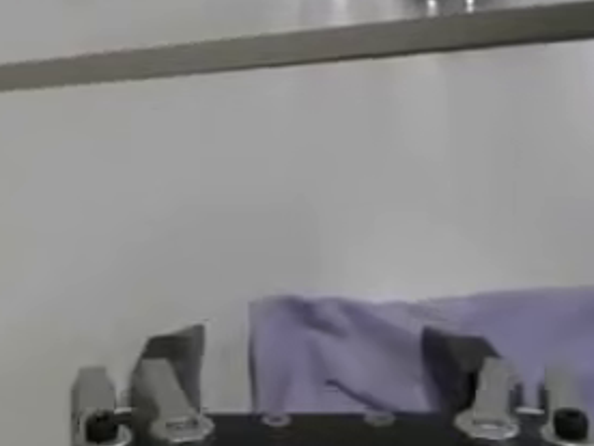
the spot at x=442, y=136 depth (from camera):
348 mm
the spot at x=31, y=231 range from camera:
314 mm
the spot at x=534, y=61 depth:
403 mm
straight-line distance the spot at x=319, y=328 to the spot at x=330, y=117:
155 mm
